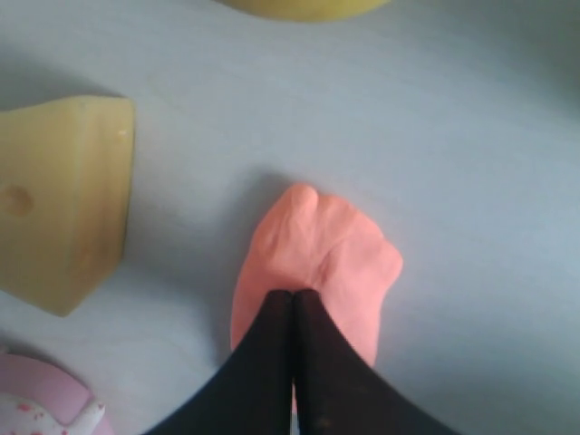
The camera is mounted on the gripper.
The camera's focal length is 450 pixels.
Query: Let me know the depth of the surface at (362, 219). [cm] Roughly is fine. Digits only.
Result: 13
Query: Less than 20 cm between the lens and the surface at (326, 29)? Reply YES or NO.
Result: YES
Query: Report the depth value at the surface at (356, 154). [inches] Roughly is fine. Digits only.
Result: 5
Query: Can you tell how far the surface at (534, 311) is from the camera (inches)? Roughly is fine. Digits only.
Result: 5
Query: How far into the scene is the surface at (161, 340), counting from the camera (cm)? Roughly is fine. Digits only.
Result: 15
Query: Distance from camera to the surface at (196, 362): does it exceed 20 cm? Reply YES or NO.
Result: NO
